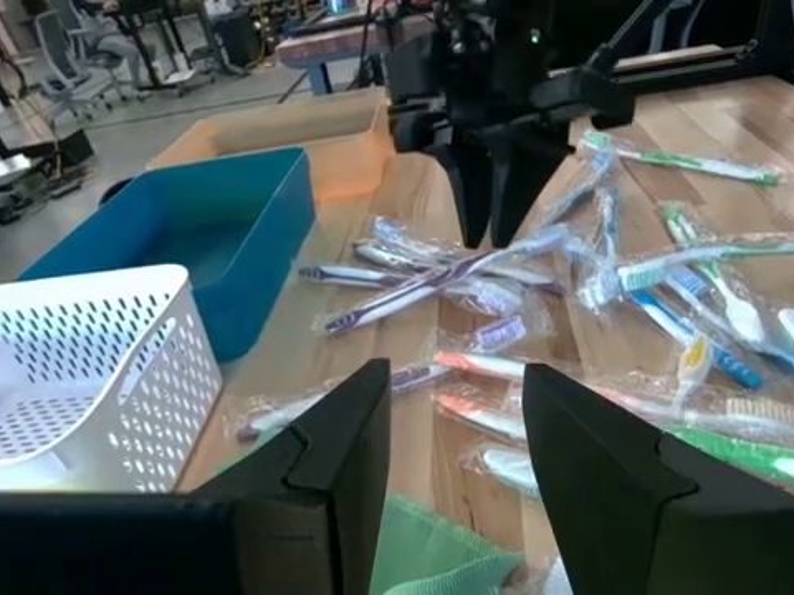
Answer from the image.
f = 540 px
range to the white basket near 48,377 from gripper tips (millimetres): 384
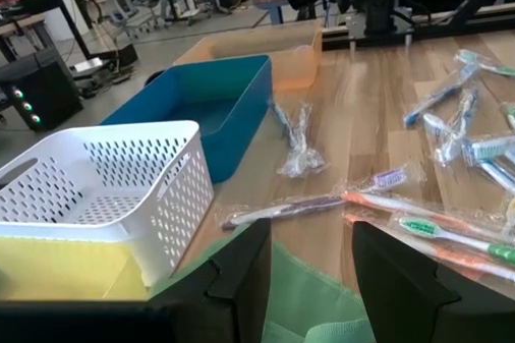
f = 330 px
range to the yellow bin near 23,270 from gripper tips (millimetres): 291
